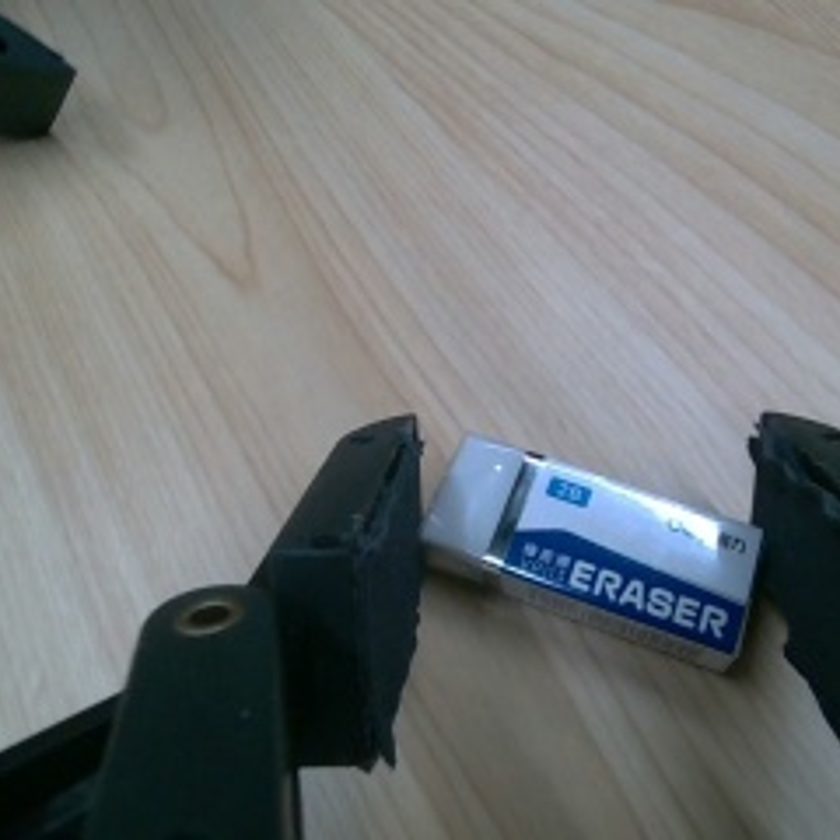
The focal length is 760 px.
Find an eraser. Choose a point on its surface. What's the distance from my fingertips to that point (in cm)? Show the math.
Where the fingertips would meet: pixel (586, 478), depth ≈ 11.2 cm
Eraser: pixel (596, 547), depth ≈ 8.3 cm
Forward = object depth - fingertip depth = 8.3 - 11.2 = -2.9 cm
Right of the fingertips ≈ -0.1 cm
Down from the fingertips ≈ 0.5 cm
Straight-line distance = √(forward² + right² + down²) = √((-2.9)² + (-0.1)² + 0.5²) = 2.9 cm
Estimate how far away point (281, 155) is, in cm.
15.2
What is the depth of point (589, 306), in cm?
13.2
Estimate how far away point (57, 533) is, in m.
0.111
